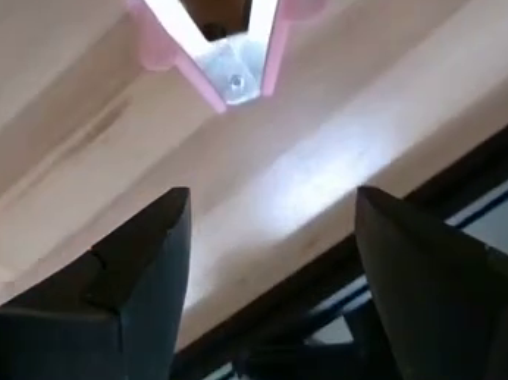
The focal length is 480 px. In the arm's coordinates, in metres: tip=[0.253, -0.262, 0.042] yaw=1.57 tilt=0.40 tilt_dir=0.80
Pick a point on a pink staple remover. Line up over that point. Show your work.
Pink staple remover: pixel (231, 65)
Spot straight below the gripper: (229, 109)
Offset right in the image ~ -0.001 m
Offset up in the image ~ 0.016 m
Image right, in the arm's axes = (cos(yaw), sin(yaw)) = (cos(1.57), sin(1.57)) = (0.001, 1.000)
Image up, in the arm's axes = (-sin(yaw), cos(yaw)) = (-1.000, 0.001)
Move = offset right * image right + offset up * image up = -0.001 * (0.001, 1.000) + 0.016 * (-1.000, 0.001) = (-0.016, -0.001) m
Goal = tip + move = (0.253, -0.262) + (-0.016, -0.001) = (0.237, -0.263) m
Distance to move = sqrt((-0.016)**2 + (-0.001)**2) = 0.016 m
Already lined up (within 0.02 m)? 0.016 < 0.02, so yes
